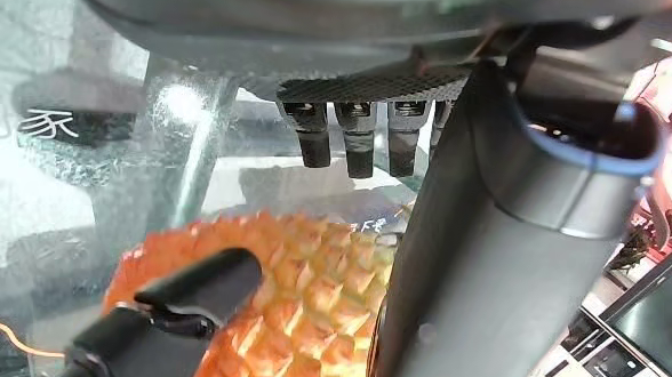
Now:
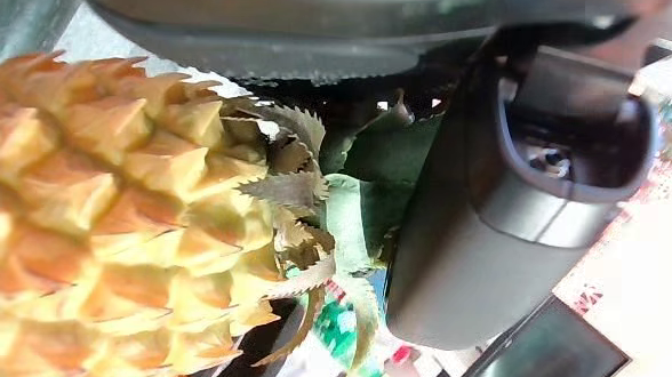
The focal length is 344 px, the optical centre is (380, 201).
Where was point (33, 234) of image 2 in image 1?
moved
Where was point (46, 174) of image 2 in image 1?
moved
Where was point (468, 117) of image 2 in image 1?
on the gripper
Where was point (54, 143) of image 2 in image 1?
moved
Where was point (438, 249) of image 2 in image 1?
on the gripper
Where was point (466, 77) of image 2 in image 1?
on the gripper
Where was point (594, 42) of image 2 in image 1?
on the gripper
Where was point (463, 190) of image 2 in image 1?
on the gripper
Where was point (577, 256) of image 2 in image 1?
on the gripper
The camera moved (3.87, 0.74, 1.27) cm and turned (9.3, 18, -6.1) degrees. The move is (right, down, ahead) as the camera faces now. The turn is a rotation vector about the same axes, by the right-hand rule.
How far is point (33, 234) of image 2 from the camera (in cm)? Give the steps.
In image 1: it moved, so can't triangulate
Estimated depth ≈ 7.8 cm
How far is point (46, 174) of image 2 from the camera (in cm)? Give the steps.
In image 1: it moved, so can't triangulate
Estimated depth ≈ 7.8 cm
